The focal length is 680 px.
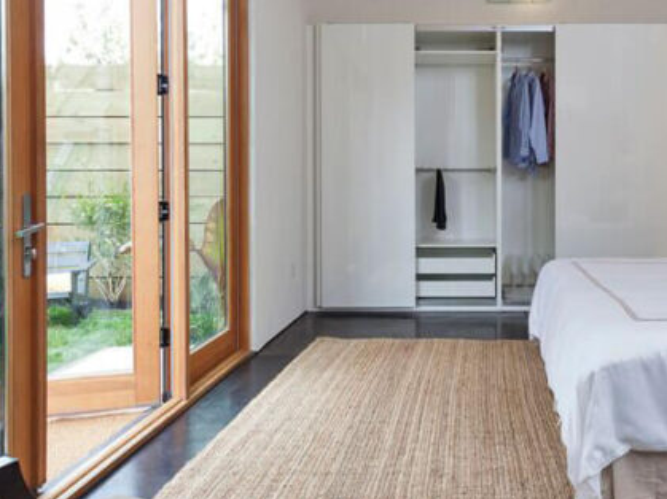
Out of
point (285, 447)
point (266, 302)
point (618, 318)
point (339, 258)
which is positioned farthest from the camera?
point (339, 258)

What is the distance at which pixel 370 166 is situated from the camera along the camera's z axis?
503 cm

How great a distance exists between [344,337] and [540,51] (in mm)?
2739

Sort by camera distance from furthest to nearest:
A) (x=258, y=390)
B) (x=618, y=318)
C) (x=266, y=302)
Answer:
(x=266, y=302) → (x=258, y=390) → (x=618, y=318)

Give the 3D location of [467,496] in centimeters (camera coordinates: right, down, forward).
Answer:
(43, 78, 220)

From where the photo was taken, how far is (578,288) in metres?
2.71

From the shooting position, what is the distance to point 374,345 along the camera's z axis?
415 cm

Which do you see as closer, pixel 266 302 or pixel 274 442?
pixel 274 442

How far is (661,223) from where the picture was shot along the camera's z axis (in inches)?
182

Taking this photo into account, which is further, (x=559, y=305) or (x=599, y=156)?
(x=599, y=156)

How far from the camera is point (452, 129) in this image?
5.41 m

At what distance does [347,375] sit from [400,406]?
1.82 ft

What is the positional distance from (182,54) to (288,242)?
5.94ft

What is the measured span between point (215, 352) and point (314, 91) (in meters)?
2.21

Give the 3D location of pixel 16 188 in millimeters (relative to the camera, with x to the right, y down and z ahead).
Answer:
(-927, -196, 2260)

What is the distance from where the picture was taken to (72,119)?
9.30 ft

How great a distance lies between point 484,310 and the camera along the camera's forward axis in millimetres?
5023

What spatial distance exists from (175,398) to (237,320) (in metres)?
0.84

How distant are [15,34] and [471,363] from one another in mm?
2550

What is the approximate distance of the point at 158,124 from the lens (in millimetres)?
3200

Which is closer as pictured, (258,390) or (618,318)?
(618,318)

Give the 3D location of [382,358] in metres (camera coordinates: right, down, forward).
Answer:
(0.29, 0.59, 3.85)

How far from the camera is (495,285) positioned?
16.3ft
